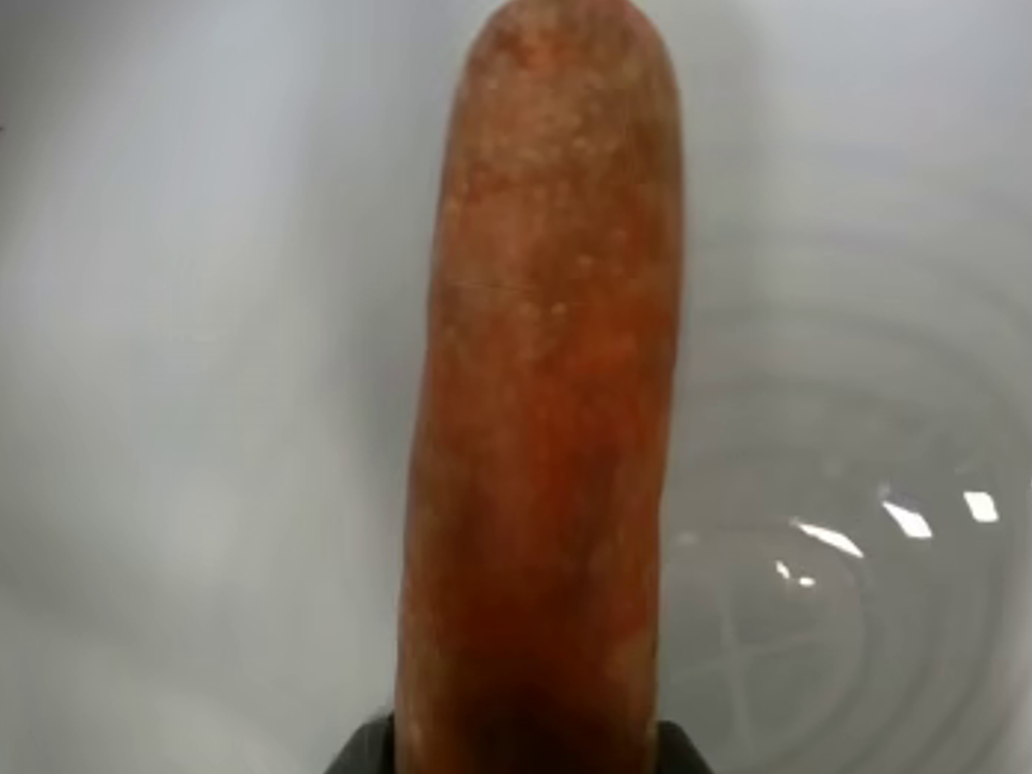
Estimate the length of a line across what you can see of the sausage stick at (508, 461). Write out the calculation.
Physical span ≈ 2.0 cm
Endpoints: (412, 456), (661, 470)
Span in the image = √((661 - 412)² + (470 - 456)²) = 249 px
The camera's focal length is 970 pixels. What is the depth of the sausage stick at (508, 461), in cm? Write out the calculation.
Distance from the camera = focal length × physical span / span in the image = 970 × 2.0 / 249 = 7.8 cm
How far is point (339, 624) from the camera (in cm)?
9.7
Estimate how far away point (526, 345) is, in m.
0.073
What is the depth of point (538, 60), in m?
0.072
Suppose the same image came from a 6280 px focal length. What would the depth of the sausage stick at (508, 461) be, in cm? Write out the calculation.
Distance from the camera = focal length × physical span / span in the image = 6280 × 2.0 / 249 = 50.4 cm
